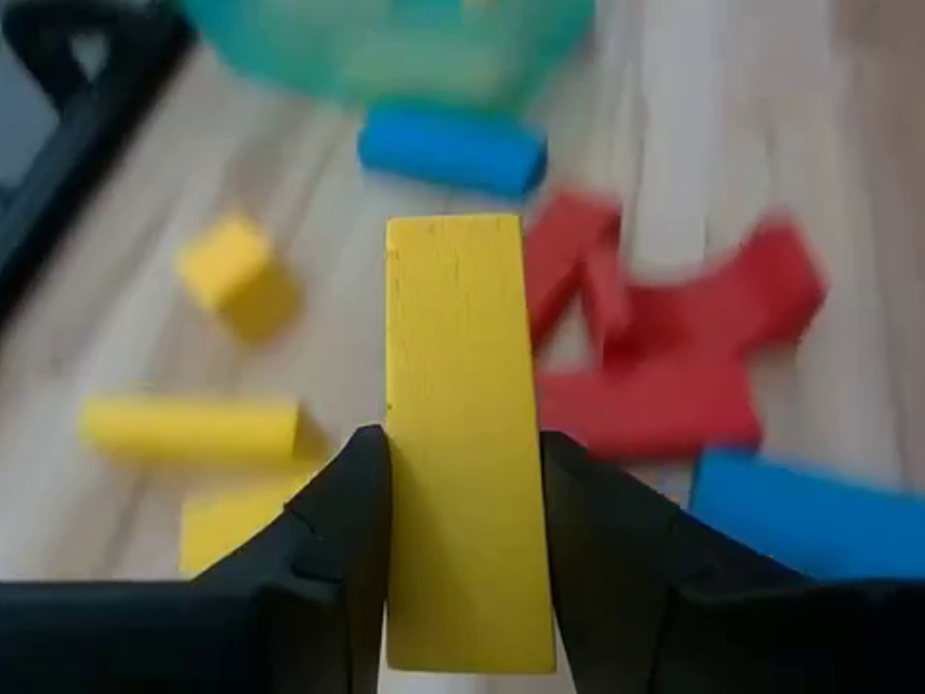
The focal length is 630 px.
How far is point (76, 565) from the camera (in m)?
0.201
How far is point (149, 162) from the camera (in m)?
0.303
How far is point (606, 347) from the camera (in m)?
0.188
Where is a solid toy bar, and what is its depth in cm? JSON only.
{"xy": [457, 417], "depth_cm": 10.0}
